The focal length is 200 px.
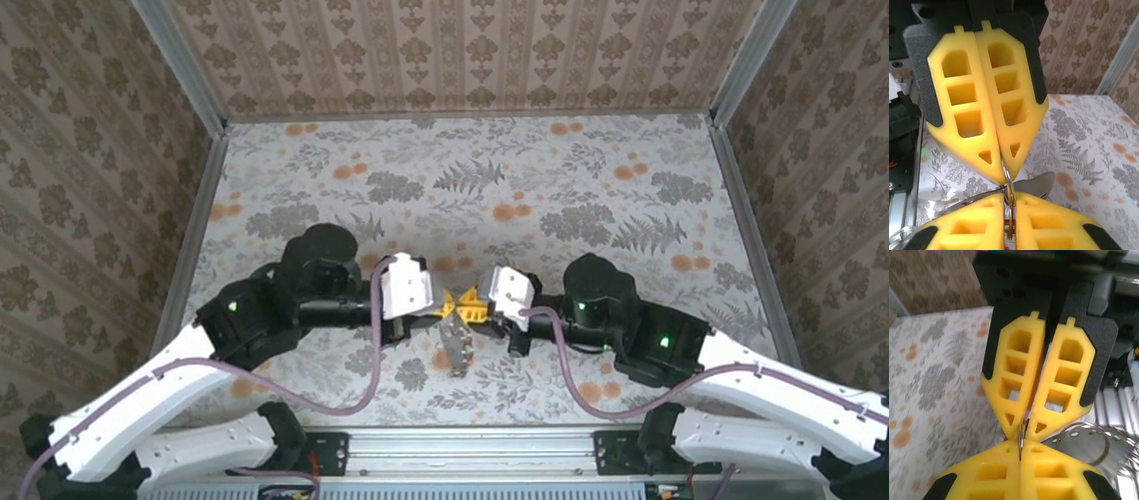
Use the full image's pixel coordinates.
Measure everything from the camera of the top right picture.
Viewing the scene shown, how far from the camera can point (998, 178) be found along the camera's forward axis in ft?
0.270

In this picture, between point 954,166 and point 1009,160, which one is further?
point 954,166

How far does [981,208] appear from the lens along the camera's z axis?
0.241 ft

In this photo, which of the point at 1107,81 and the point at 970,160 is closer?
the point at 970,160

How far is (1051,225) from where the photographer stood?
2.87 inches

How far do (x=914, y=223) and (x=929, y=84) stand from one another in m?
0.359

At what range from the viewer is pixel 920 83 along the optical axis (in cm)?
7.3

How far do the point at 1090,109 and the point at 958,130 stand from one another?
729 mm

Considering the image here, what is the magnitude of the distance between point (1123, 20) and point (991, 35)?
81.4 cm

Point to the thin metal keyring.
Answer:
(1008, 179)

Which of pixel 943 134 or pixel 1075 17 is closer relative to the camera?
pixel 943 134

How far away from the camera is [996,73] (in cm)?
8.1

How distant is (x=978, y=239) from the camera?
0.189ft

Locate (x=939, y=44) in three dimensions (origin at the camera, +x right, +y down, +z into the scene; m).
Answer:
(-0.028, -0.030, 0.075)

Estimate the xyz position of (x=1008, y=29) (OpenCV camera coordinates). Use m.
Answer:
(-0.003, -0.039, 0.083)

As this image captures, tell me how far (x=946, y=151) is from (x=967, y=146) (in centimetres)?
1.3

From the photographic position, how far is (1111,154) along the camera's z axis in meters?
0.584

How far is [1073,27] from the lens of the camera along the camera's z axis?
689 millimetres
